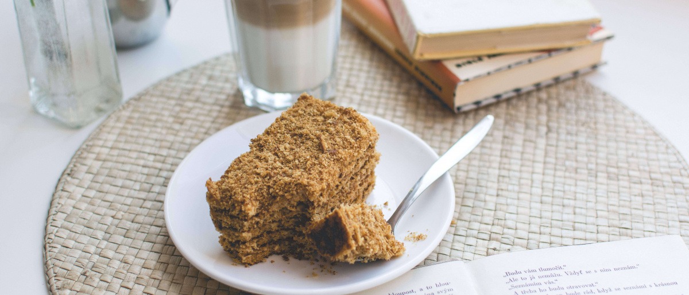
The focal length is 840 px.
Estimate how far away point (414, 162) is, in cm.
52.6
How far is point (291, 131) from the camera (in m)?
0.48
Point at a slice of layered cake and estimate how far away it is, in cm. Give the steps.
Pixel: (293, 180)
Edge pixels: (223, 244), (363, 116)
Apparent size = sqrt((363 - 223)^2 + (244 - 116)^2) = 190 px
Actual size: about 10.5 cm
Depth = focal length * actual size / apparent size = 840 * 10.5 / 190 = 46.4 cm
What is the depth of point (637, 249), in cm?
49.1
